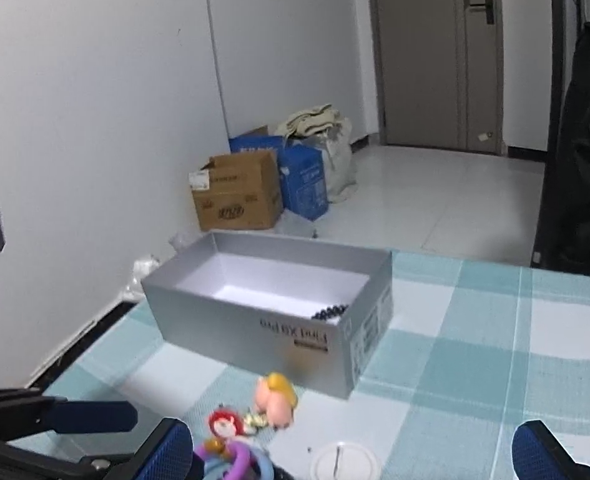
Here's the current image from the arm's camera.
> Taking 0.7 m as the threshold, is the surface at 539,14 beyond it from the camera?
Yep
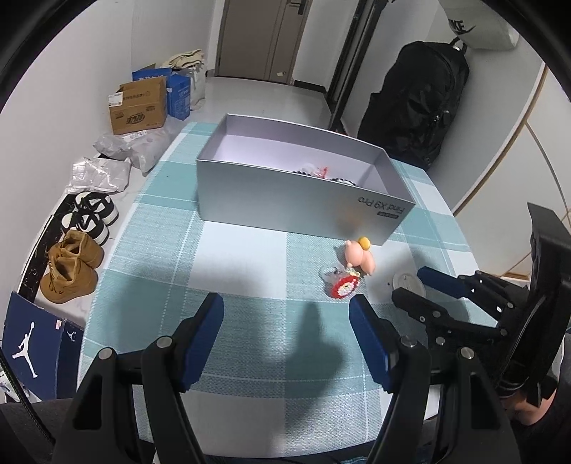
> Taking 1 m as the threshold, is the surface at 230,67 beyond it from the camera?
Yep
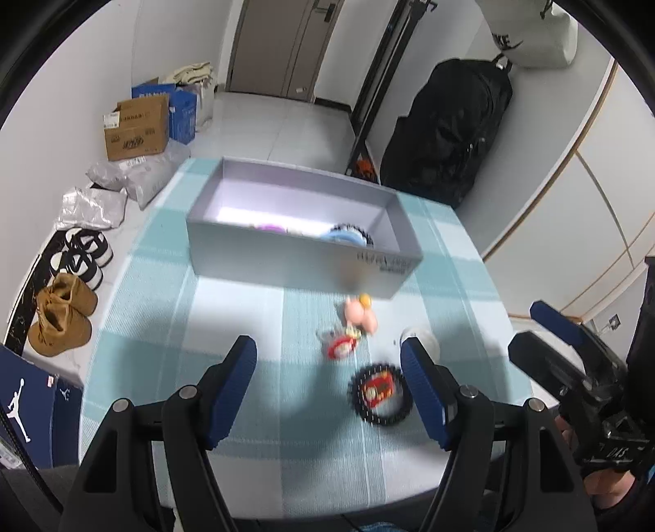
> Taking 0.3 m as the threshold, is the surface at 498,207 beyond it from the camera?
Yep
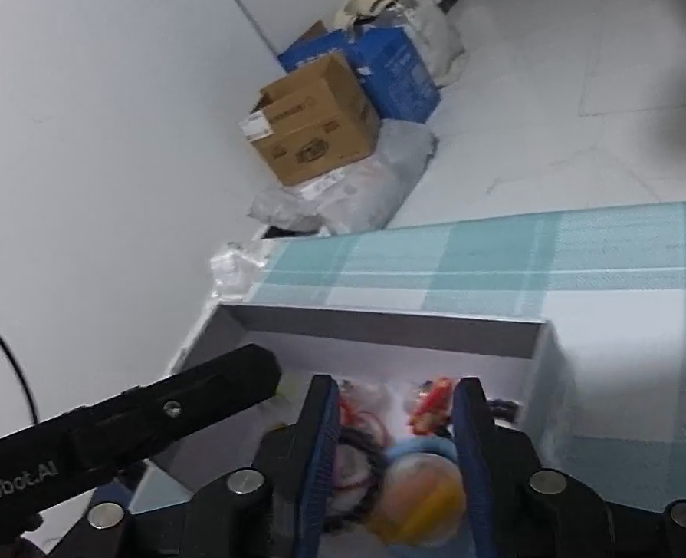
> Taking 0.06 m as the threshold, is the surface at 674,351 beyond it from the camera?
Yep
